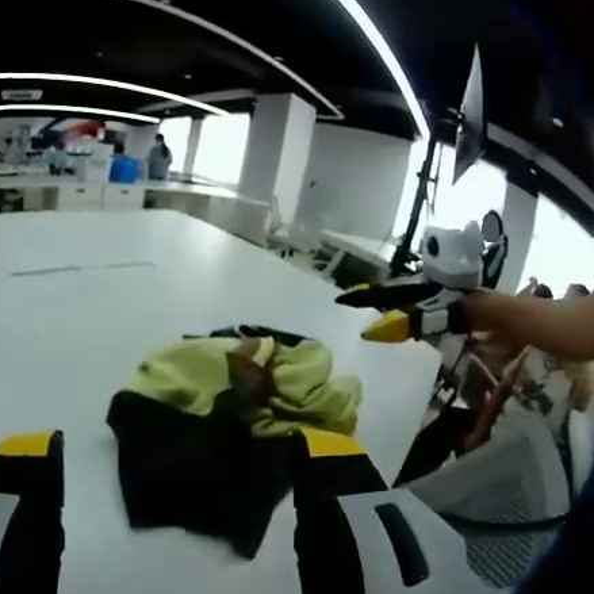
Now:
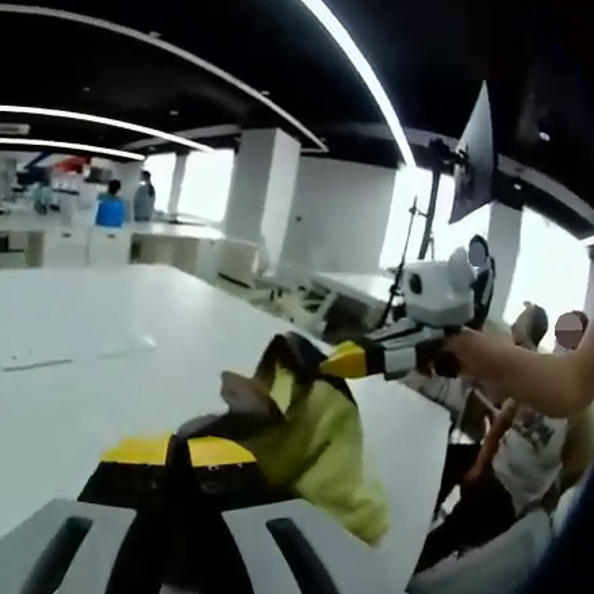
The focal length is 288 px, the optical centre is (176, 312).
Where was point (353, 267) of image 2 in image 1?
[366, 231]
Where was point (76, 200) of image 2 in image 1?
[90, 159]
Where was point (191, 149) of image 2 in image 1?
[206, 113]
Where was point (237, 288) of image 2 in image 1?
[250, 243]
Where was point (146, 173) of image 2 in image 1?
[160, 136]
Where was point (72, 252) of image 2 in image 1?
[86, 205]
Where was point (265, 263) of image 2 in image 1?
[278, 222]
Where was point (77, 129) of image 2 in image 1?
[91, 93]
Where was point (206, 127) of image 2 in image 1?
[221, 91]
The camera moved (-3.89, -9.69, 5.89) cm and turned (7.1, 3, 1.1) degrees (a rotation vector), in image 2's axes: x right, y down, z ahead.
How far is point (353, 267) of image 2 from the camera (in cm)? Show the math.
In image 1: (366, 231)
Lens distortion: too large to triangulate
Estimated depth ≈ 405.3 cm
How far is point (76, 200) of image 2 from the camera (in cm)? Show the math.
In image 1: (90, 159)
Lens distortion: too large to triangulate
Estimated depth ≈ 217.6 cm
